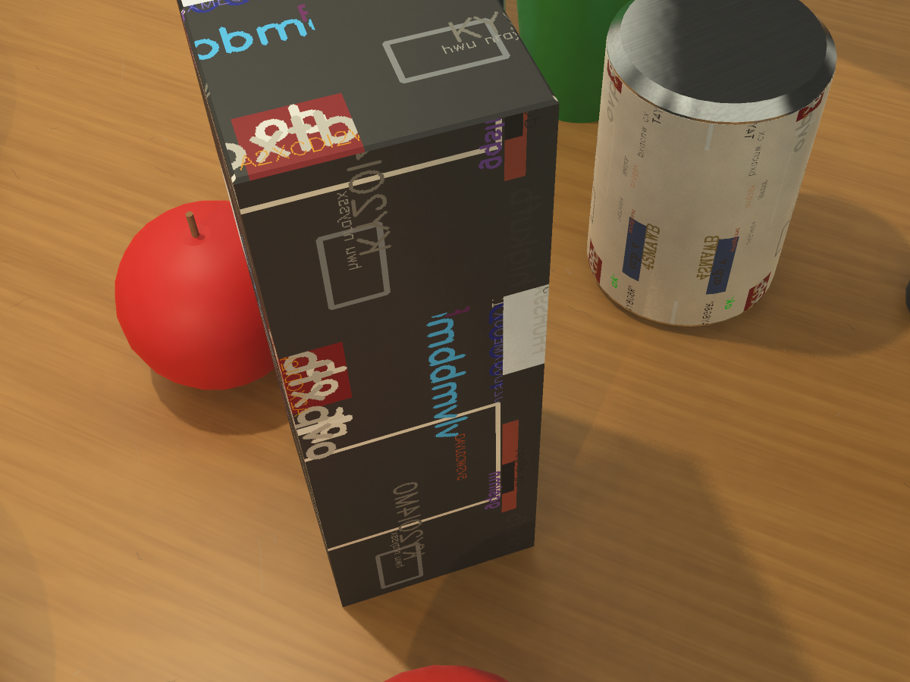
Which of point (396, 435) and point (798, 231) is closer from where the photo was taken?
point (396, 435)

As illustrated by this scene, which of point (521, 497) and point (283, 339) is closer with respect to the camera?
point (283, 339)

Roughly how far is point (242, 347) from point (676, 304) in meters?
0.159

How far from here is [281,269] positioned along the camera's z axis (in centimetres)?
23.7

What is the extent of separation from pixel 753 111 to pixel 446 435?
0.460ft

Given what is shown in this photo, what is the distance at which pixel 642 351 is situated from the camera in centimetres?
42.7

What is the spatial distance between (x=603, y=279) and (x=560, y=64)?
103mm

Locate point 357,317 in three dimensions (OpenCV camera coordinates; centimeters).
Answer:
(-2.2, -0.5, 25.7)

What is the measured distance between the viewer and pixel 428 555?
35.9cm

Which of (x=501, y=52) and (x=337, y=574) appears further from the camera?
(x=337, y=574)

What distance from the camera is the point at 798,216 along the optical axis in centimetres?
46.7

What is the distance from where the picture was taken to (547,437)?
405 millimetres

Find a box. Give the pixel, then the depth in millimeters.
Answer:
(393,262), 246 millimeters

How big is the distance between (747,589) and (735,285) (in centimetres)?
11.1

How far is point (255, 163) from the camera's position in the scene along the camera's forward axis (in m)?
0.217

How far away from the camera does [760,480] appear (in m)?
0.392

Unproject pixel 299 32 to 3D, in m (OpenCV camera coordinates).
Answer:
(-0.033, -0.066, 0.241)

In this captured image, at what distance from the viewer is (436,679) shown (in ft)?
0.961
